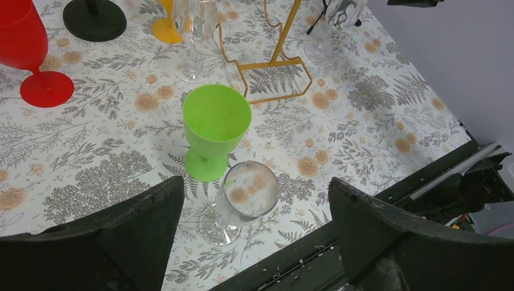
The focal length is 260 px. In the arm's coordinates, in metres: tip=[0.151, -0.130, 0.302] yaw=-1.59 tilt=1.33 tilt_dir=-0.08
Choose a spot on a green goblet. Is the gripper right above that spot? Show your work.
Green goblet: at (216, 109)
Where the gripper would land: (223, 218)
Offset right in the image ≈ -0.011 m
Offset up in the image ≈ 0.161 m
Image right, in the arm's axes = (cos(yaw), sin(yaw)) = (cos(-1.59), sin(-1.59)) = (-0.019, -1.000)
Image up, in the arm's axes = (-sin(yaw), cos(yaw)) = (1.000, -0.019)
Move = offset right × image right + offset up × image up = -0.011 × (-0.019, -1.000) + 0.161 × (1.000, -0.019) = (0.161, 0.008) m
Goal = tip + move = (0.151, -0.130) + (0.161, 0.008) = (0.312, -0.122) m
Length of the move = √(0.161² + 0.008²) = 0.161 m
Lined up (within 0.02 m)? 0.161 ≥ 0.02, so no
